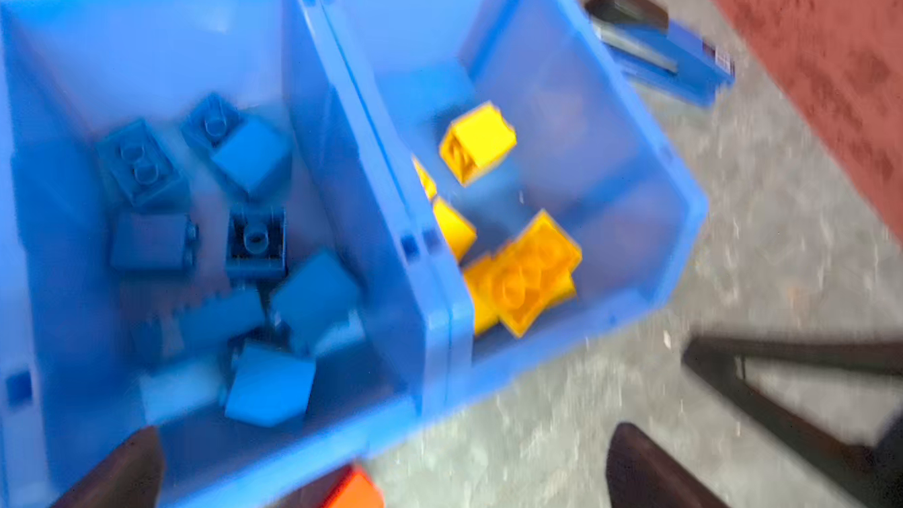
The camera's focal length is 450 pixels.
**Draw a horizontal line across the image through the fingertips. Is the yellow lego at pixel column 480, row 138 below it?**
No.

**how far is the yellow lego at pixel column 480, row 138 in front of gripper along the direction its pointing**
23 centimetres or so.

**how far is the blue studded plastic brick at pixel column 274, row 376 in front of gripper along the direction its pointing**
10 centimetres or so.

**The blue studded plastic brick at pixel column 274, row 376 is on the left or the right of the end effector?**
Hmm, left.

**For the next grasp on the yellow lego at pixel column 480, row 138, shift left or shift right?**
From what I can see, right.

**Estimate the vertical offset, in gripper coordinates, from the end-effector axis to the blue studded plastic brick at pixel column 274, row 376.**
Move the gripper 10 centimetres down.

